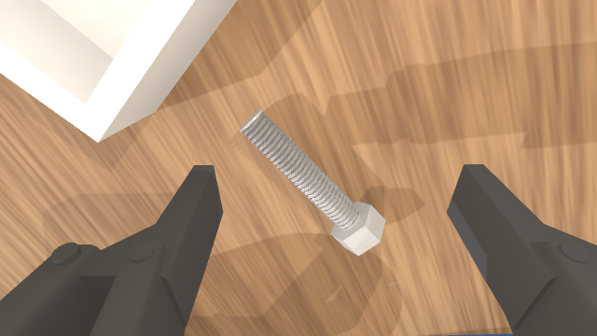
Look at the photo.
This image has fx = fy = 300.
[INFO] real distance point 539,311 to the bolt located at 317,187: 0.071 m
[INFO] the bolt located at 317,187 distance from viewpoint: 0.115 m
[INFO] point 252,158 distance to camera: 0.126 m
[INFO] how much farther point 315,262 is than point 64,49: 0.057 m
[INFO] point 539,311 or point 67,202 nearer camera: point 539,311
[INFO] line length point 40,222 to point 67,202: 0.020 m
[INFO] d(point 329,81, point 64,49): 0.085 m
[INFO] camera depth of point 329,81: 0.113 m
